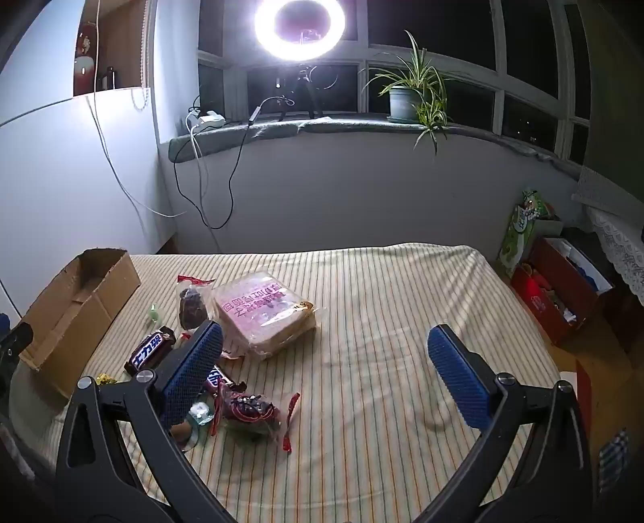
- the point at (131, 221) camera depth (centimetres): 53.3
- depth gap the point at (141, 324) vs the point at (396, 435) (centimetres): 10.2
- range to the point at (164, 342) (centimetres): 23.0
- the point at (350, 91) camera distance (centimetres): 115.3
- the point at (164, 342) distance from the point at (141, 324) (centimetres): 7.5
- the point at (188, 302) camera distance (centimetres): 24.3
